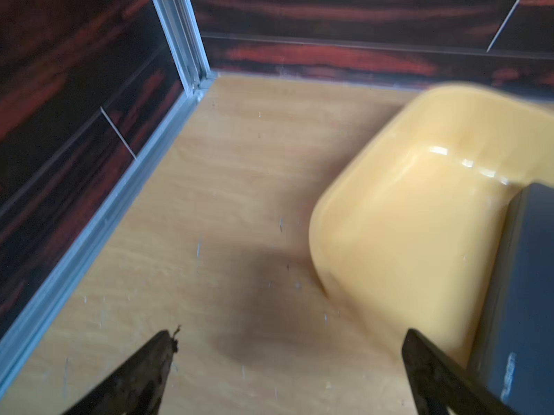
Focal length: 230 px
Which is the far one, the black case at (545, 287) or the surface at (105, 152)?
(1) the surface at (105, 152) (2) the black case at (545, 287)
1
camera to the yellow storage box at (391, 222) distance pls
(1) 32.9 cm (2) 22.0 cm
2
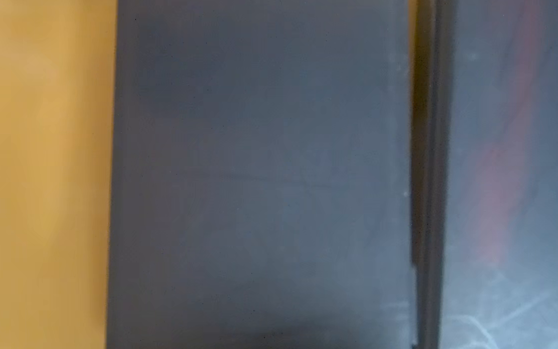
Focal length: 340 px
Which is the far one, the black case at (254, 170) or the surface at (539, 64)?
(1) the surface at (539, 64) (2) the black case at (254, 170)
1
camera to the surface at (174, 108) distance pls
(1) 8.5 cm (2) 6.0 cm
1
